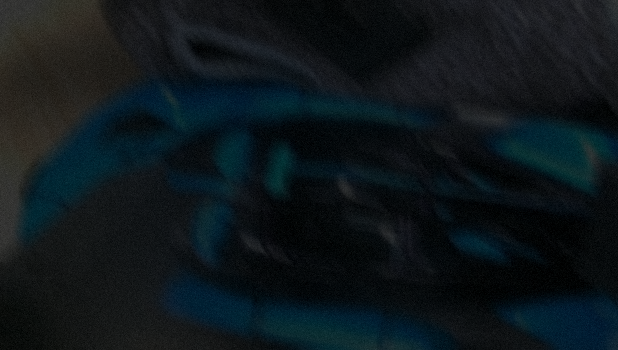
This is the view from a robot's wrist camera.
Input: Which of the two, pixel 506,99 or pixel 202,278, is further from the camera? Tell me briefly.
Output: That would be pixel 506,99.
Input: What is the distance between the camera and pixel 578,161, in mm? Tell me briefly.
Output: Pixel 578,161 sits about 107 millimetres away.
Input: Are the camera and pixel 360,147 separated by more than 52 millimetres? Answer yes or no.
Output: yes
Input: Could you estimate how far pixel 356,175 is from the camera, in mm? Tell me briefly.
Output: Close to 104 millimetres.
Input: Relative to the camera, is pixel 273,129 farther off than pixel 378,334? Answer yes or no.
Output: yes
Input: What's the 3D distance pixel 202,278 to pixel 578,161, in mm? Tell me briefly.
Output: 83 millimetres or so.
